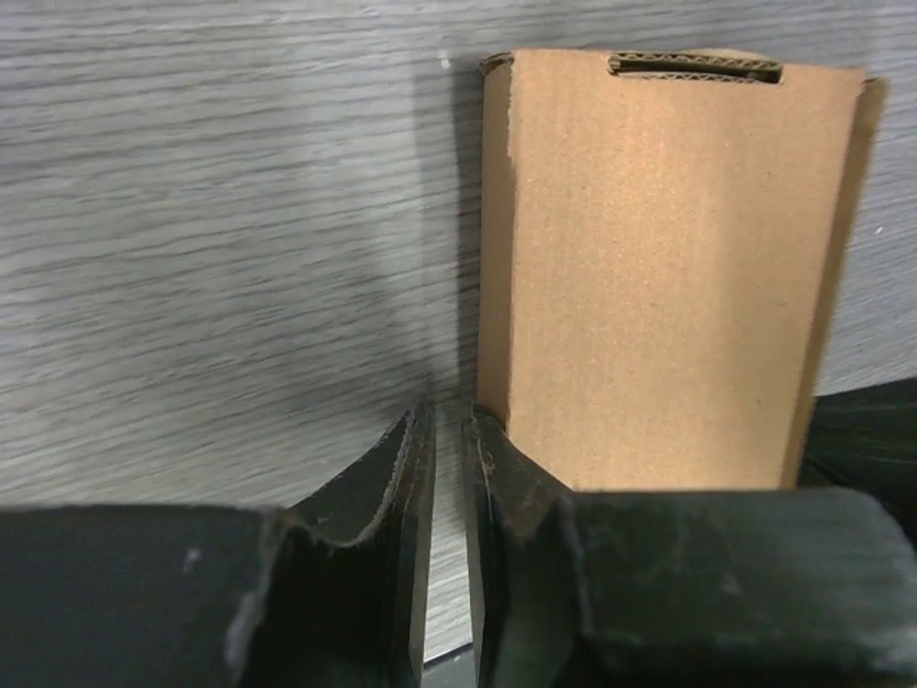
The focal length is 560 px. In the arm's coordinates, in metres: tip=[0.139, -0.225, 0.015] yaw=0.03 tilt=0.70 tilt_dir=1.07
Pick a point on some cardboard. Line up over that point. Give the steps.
Cardboard: pixel (674, 192)
Spot straight below the gripper: (439, 408)
Gap right in the image ≈ 0.042 m
Gap up in the image ≈ 0.058 m
Image right, in the arm's axes = (cos(yaw), sin(yaw)) = (cos(0.03), sin(0.03)) = (1.000, 0.030)
Image up, in the arm's axes = (-sin(yaw), cos(yaw)) = (-0.030, 1.000)
Move = gap right × image right + gap up × image up = 0.042 × (1.000, 0.030) + 0.058 × (-0.030, 1.000) = (0.040, 0.059) m
Goal = tip + move = (0.139, -0.225) + (0.040, 0.059) = (0.179, -0.166) m
Length of the move = √(0.040² + 0.059²) = 0.071 m
Lined up before the move (within 0.02 m)? 0.071 ≥ 0.02, so no
